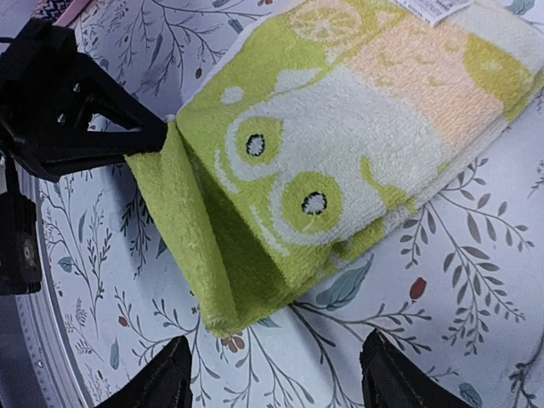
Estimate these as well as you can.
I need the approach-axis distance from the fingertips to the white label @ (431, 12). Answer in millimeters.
72
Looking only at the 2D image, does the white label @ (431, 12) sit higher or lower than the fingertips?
higher
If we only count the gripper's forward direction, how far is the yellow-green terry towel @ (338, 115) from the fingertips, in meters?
0.058
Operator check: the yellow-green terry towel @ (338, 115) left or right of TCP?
right
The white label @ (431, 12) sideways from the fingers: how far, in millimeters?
right 76
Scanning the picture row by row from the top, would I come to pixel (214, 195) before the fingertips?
yes
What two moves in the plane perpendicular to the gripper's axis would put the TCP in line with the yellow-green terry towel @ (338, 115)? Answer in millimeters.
right 26; up 71
